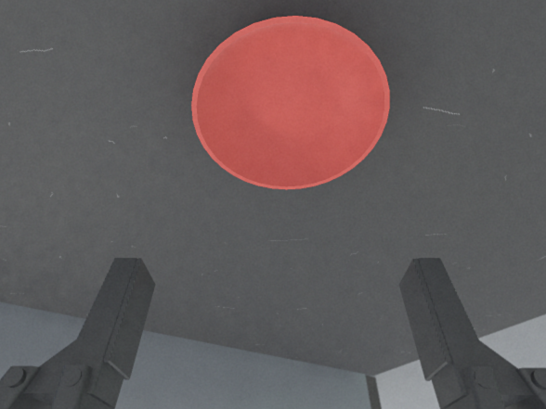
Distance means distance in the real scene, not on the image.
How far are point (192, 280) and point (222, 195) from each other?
0.545ft

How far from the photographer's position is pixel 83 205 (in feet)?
1.048

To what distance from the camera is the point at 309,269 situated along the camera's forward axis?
407 millimetres

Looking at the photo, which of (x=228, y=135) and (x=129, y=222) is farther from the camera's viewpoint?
(x=129, y=222)

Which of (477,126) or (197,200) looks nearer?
(477,126)

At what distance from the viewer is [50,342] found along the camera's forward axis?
19.74 inches

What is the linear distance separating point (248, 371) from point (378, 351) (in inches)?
9.71

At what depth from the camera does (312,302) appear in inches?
18.62

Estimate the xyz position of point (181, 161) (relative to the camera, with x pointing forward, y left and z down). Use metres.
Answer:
(0.280, 0.076, -0.036)

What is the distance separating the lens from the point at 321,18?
19.8cm

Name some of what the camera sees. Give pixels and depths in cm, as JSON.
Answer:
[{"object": "bowl", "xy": [291, 102], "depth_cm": 23.4}]

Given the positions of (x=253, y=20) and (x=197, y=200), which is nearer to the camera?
(x=253, y=20)

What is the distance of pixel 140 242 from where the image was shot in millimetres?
364

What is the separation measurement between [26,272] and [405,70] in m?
0.464

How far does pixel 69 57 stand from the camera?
21.4 cm

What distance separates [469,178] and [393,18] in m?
0.166

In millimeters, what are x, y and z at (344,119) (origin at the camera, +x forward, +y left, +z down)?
(237, -51, -61)

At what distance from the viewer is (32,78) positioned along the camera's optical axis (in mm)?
225
